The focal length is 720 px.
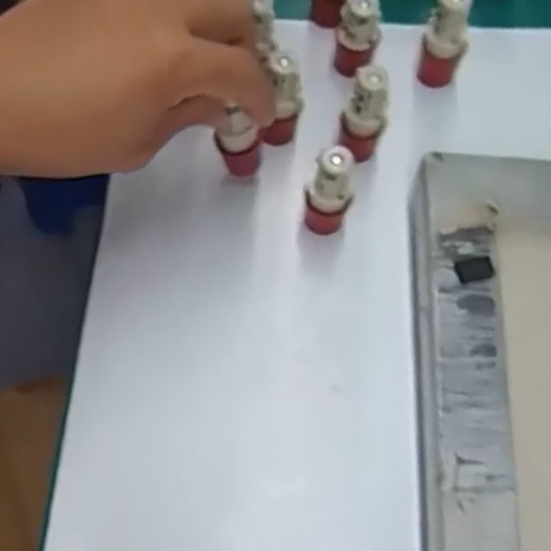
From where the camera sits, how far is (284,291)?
36.3 centimetres

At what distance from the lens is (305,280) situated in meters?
0.365

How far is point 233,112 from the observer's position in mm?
330

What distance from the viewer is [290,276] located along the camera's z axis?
366 millimetres

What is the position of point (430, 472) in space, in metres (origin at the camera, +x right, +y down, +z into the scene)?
(0.062, 0.079, 0.292)

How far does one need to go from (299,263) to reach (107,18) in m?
0.156

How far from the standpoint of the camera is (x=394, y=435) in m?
0.325

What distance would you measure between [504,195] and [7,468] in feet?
1.234

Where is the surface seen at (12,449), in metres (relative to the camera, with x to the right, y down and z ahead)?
(-0.193, 0.128, 0.507)

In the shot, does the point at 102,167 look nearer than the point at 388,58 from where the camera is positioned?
Yes

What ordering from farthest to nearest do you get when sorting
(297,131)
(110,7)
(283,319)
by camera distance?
(297,131) → (283,319) → (110,7)

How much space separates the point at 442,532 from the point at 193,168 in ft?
0.696

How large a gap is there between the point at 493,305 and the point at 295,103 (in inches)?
5.44

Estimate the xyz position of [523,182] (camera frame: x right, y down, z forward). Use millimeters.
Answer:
(114, -42, 356)

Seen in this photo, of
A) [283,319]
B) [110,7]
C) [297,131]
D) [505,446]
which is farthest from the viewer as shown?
[297,131]

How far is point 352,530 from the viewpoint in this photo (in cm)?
30.9

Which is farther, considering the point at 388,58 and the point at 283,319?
the point at 388,58

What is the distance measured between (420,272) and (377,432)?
0.244 feet

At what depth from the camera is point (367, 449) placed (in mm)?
325

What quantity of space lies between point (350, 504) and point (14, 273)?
926 millimetres

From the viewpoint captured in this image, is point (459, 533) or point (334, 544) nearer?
point (459, 533)

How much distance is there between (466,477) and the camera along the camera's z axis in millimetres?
288

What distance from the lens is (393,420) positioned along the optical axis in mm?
328
